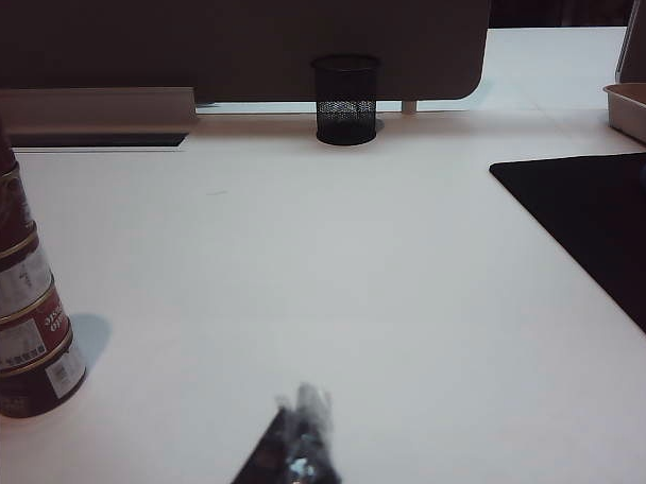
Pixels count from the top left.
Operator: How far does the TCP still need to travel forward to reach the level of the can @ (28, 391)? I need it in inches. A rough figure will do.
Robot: 5in.
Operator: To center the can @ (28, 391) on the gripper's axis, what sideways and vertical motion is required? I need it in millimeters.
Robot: 171mm to the left, then 141mm down.
